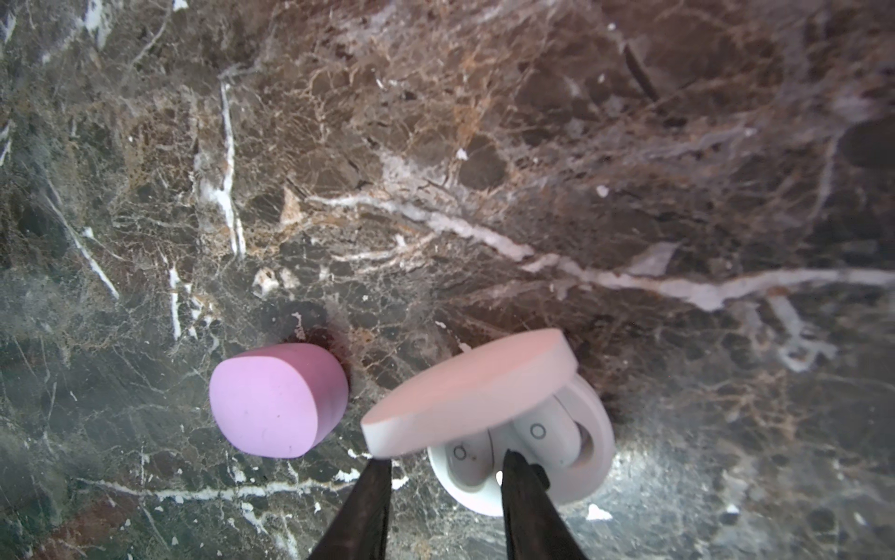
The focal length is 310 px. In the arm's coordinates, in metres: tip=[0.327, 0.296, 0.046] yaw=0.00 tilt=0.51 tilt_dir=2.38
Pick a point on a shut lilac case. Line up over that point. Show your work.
Shut lilac case: pixel (278, 407)
Going straight down, the gripper lands at: (448, 457)
Gap right in the image ≈ -0.069 m
Gap up in the image ≈ 0.006 m
Image right, in the arm's axes = (cos(yaw), sin(yaw)) = (cos(0.00), sin(0.00)) = (1.000, 0.000)
Image up, in the arm's axes = (-sin(yaw), cos(yaw)) = (0.000, 1.000)
Move = gap right × image right + gap up × image up = -0.069 × (1.000, 0.000) + 0.006 × (0.000, 1.000) = (-0.069, 0.006) m
Goal = tip + move = (0.327, 0.296) + (-0.069, 0.006) = (0.258, 0.302) m
Distance to move = √((-0.069)² + 0.006²) = 0.069 m
Lined up to begin with (within 0.02 m)? 0.069 ≥ 0.02, so no
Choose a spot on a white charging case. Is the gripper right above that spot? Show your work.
White charging case: pixel (586, 473)
Going straight down, the gripper lands at: (448, 457)
Gap right in the image ≈ 0.041 m
Gap up in the image ≈ -0.005 m
Image right, in the arm's axes = (cos(yaw), sin(yaw)) = (cos(0.00), sin(0.00)) = (1.000, 0.000)
Image up, in the arm's axes = (-sin(yaw), cos(yaw)) = (0.000, 1.000)
Move = gap right × image right + gap up × image up = 0.041 × (1.000, 0.000) + (-0.005) × (0.000, 1.000) = (0.041, -0.005) m
Goal = tip + move = (0.327, 0.296) + (0.041, -0.005) = (0.368, 0.291) m
Distance to move = √(0.041² + (-0.005)²) = 0.041 m
Lined up (within 0.02 m)? 0.041 ≥ 0.02, so no
